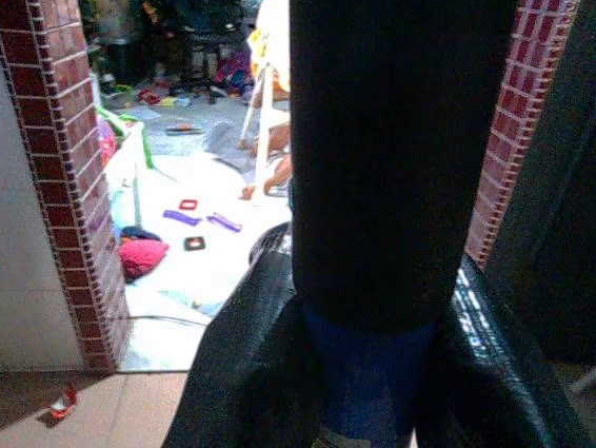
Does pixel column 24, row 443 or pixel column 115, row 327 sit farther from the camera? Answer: pixel column 115, row 327
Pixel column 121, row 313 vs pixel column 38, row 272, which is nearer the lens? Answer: pixel column 38, row 272
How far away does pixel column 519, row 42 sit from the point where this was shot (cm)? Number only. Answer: 87.6
